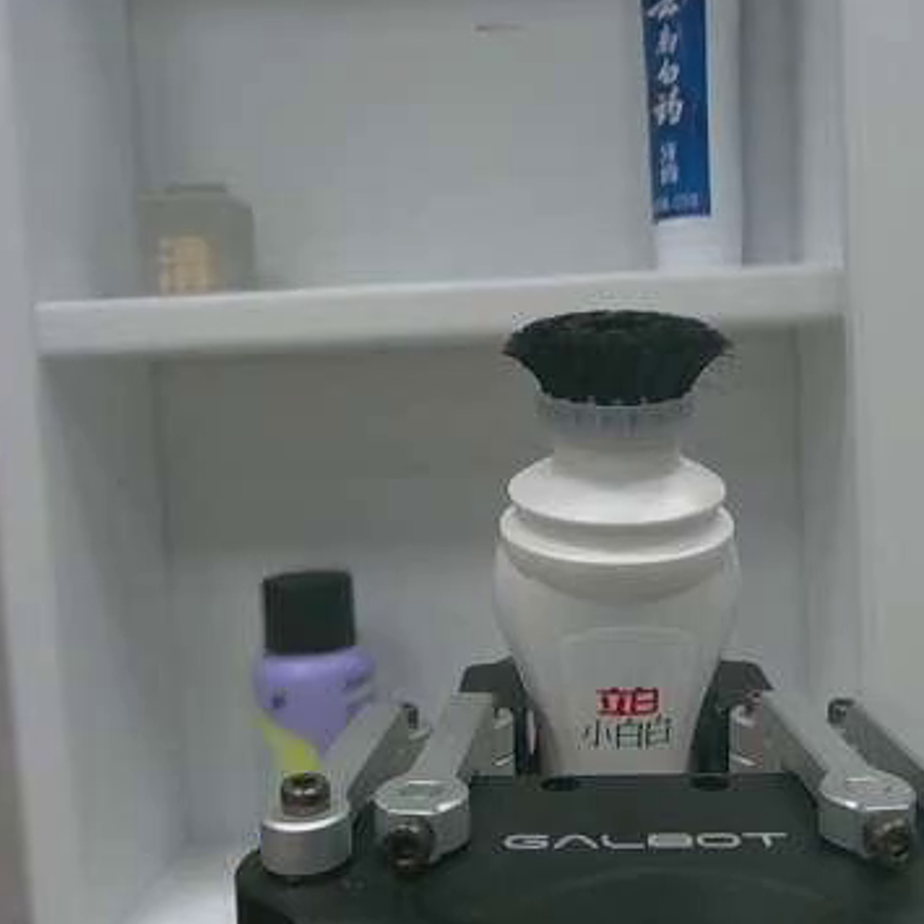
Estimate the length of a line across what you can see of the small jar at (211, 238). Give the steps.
True span ≈ 3.7 cm
Edge pixels: (144, 242), (253, 236)
Span in pixels = √((253 − 144)² + (242 − 236)²) = 109 px
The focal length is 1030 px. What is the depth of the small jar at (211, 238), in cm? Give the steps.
Distance = focal length × true span / span in pixels = 1030 × 3.7 / 109 = 35.0 cm
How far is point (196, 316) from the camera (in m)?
0.320
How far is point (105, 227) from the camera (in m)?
0.374
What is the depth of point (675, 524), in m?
0.174
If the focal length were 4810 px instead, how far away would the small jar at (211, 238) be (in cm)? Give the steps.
Distance = focal length × true span / span in pixels = 4810 × 3.7 / 109 = 163.3 cm
